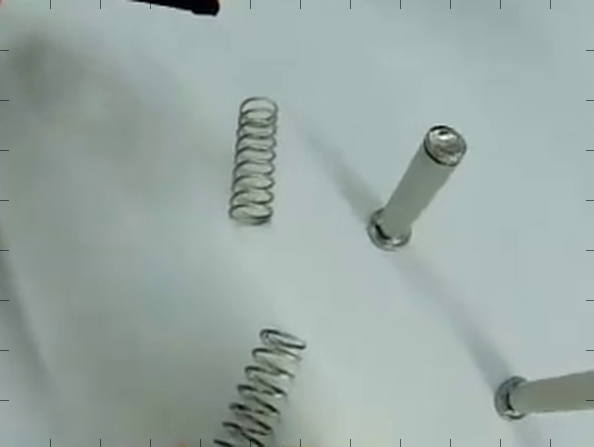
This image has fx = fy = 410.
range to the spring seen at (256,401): 0.12 metres
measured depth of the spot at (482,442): 0.12 metres
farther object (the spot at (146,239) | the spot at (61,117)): the spot at (61,117)
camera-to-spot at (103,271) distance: 0.14 metres
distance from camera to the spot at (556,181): 0.18 metres
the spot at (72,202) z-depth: 0.15 metres
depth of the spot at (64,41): 0.20 metres
